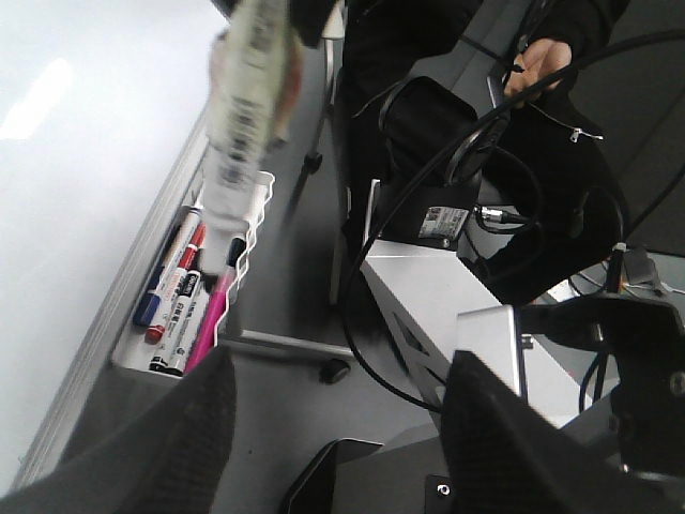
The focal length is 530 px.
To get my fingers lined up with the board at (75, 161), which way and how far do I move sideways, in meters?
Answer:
Estimate: 0.174 m left.
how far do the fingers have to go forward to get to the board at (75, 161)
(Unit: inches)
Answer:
About 10.0 in.
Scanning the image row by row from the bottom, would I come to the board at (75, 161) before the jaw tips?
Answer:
No.
